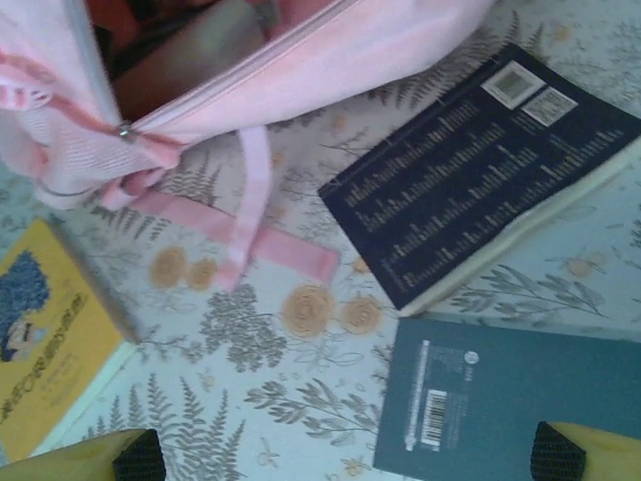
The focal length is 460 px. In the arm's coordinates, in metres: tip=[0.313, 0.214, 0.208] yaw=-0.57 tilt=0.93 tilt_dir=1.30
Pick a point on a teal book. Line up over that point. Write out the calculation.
Teal book: pixel (524, 403)
Where the gripper would land: (467, 469)
Error right in the image: about 0.034 m
Error up in the image: about 0.032 m
Image right, in the arm's axes = (cos(yaw), sin(yaw)) = (cos(-0.57), sin(-0.57)) = (0.842, -0.540)
Image up, in the arm's axes = (-sin(yaw), cos(yaw)) = (0.540, 0.842)
Move = error right * image right + error up * image up = 0.034 * (0.842, -0.540) + 0.032 * (0.540, 0.842) = (0.046, 0.009) m
Goal = tip + move = (0.313, 0.214) + (0.046, 0.009) = (0.359, 0.223) m
Length of the move = sqrt(0.046^2 + 0.009^2) = 0.047 m
Lined up before moving (within 0.02 m)? 0.047 >= 0.02, so no
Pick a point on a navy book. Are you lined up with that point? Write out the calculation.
Navy book: pixel (477, 171)
Where the gripper would land: (467, 469)
Error right in the image: about 0.032 m
Error up in the image: about 0.184 m
Image right, in the arm's axes = (cos(yaw), sin(yaw)) = (cos(-0.57), sin(-0.57)) = (0.842, -0.540)
Image up, in the arm's axes = (-sin(yaw), cos(yaw)) = (0.540, 0.842)
Move = error right * image right + error up * image up = 0.032 * (0.842, -0.540) + 0.184 * (0.540, 0.842) = (0.126, 0.138) m
Goal = tip + move = (0.313, 0.214) + (0.126, 0.138) = (0.439, 0.352) m
Length of the move = sqrt(0.126^2 + 0.138^2) = 0.187 m
Lined up (within 0.02 m)? 0.187 >= 0.02, so no
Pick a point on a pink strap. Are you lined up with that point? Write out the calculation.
Pink strap: pixel (253, 227)
Where the gripper would land: (467, 469)
Error right in the image: about -0.138 m
Error up in the image: about 0.179 m
Image right, in the arm's axes = (cos(yaw), sin(yaw)) = (cos(-0.57), sin(-0.57)) = (0.842, -0.540)
Image up, in the arm's axes = (-sin(yaw), cos(yaw)) = (0.540, 0.842)
Move = error right * image right + error up * image up = -0.138 * (0.842, -0.540) + 0.179 * (0.540, 0.842) = (-0.020, 0.225) m
Goal = tip + move = (0.313, 0.214) + (-0.020, 0.225) = (0.293, 0.439) m
Length of the move = sqrt((-0.020)^2 + 0.225^2) = 0.226 m
Lined up (within 0.02 m)? 0.226 >= 0.02, so no
